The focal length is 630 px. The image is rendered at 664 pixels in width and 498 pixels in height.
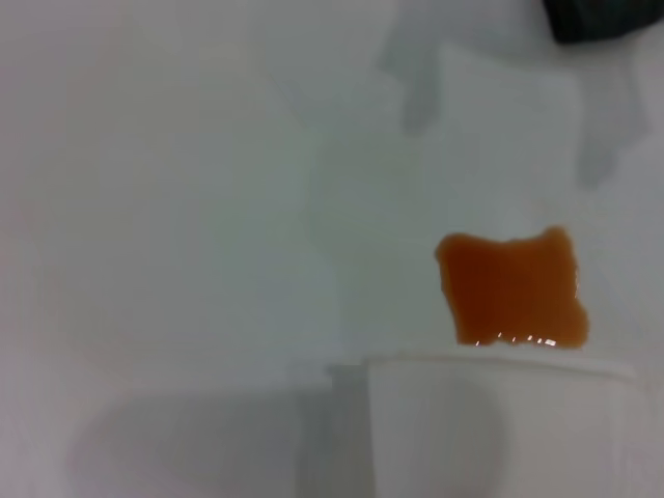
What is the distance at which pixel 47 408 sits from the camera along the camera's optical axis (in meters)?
0.219

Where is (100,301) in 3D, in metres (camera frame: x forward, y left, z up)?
(0.232, 0.082, -0.018)

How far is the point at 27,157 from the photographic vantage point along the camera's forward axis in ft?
0.835

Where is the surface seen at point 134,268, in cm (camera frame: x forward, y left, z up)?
(23.7, 7.1, -0.6)

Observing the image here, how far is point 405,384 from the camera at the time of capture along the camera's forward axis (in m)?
0.219

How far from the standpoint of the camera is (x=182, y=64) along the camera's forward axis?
26.9 centimetres

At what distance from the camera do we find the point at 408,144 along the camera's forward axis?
9.97 inches

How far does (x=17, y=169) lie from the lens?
253 millimetres

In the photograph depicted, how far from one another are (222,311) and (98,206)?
0.216 feet

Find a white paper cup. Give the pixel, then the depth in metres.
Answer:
(488, 416), 0.215 metres

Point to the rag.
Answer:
[602, 16]

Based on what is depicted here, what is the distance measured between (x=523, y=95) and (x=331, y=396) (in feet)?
0.475

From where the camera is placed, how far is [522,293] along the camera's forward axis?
9.06 inches

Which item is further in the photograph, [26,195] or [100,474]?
[26,195]

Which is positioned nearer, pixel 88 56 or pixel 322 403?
pixel 322 403

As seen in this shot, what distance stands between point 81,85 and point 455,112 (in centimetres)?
15.6

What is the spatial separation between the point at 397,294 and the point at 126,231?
0.346ft

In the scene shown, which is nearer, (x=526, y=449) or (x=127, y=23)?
(x=526, y=449)

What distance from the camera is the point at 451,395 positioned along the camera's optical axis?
0.217 meters
